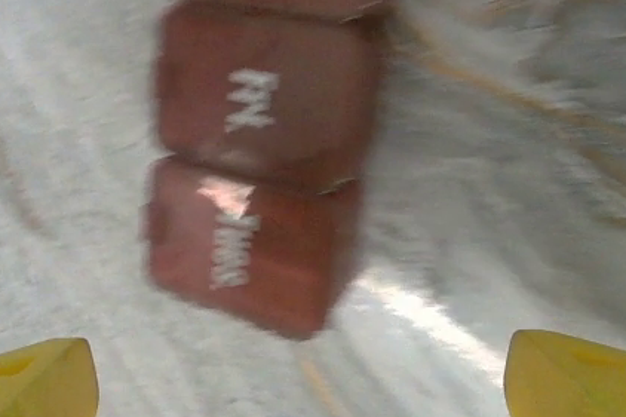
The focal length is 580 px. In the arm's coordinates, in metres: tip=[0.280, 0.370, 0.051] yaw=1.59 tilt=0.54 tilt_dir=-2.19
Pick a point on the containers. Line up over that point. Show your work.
Containers: pixel (263, 76)
Spot straight below the gripper: (332, 327)
Offset right in the picture ≈ -0.010 m
Offset up in the picture ≈ 0.046 m
Picture right, in the arm's axes = (cos(yaw), sin(yaw)) = (cos(1.59), sin(1.59)) = (-0.019, 1.000)
Picture up, in the arm's axes = (-sin(yaw), cos(yaw)) = (-1.000, -0.019)
Move = offset right × picture right + offset up × picture up = -0.010 × (-0.019, 1.000) + 0.046 × (-1.000, -0.019) = (-0.046, -0.011) m
Target = tip + move = (0.280, 0.370) + (-0.046, -0.011) = (0.234, 0.359) m
Distance to move = √((-0.046)² + (-0.011)²) = 0.047 m
Lined up before moving (within 0.02 m)? 0.047 ≥ 0.02, so no
